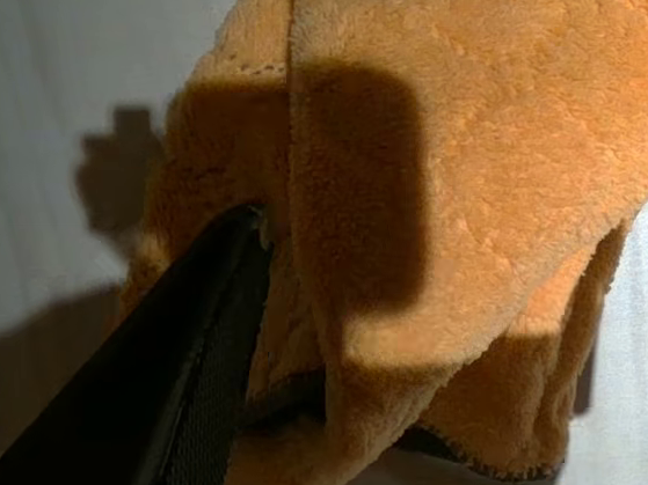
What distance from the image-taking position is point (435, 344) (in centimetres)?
14.0

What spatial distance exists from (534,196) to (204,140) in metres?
0.07

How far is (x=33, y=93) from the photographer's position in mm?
219

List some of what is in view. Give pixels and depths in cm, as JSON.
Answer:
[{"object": "yellow-orange cloth", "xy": [510, 133], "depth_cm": 13.8}]

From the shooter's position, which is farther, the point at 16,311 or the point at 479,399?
the point at 16,311

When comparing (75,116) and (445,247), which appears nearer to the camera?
(445,247)

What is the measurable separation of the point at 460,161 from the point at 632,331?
109 mm

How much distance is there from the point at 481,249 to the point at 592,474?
4.76 inches

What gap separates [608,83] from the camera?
0.462 feet

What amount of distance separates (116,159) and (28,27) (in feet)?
0.13

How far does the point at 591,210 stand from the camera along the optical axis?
0.461ft

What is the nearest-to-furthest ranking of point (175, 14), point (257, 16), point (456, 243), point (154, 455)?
point (154, 455) < point (456, 243) < point (257, 16) < point (175, 14)

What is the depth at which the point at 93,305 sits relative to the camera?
0.23 m

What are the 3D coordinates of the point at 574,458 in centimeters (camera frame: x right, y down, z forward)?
(7.6, 6.6, 22.0)

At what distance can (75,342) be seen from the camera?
8.93 inches

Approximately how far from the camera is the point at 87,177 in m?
0.22

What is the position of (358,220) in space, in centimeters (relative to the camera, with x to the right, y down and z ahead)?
(0.7, -0.4, 14.2)

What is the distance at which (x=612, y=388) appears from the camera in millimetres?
216
